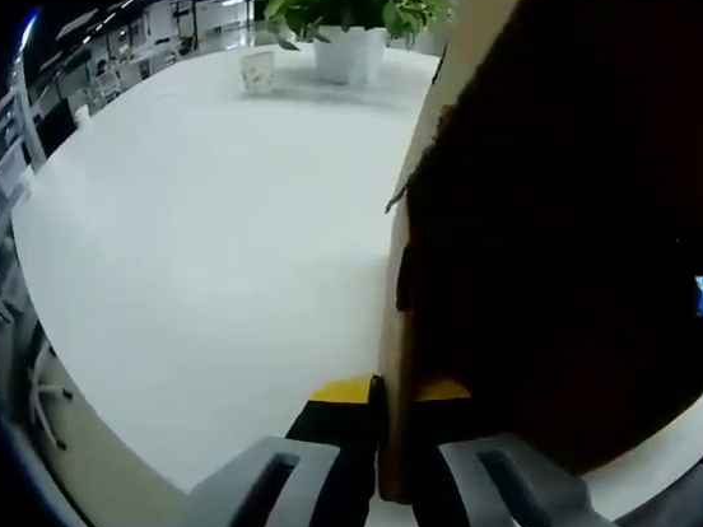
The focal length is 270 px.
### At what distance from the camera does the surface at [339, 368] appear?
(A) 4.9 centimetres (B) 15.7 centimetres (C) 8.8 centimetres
(B) 15.7 centimetres

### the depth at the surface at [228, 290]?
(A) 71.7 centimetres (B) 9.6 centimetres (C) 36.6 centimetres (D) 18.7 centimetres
(D) 18.7 centimetres

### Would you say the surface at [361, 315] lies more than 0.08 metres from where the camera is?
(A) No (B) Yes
(B) Yes

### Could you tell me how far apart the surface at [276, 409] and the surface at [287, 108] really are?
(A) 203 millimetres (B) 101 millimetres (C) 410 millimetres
(C) 410 millimetres

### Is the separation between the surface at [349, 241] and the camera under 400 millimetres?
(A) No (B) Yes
(B) Yes

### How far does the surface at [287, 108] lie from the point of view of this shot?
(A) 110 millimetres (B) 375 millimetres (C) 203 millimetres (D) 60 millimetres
(B) 375 millimetres

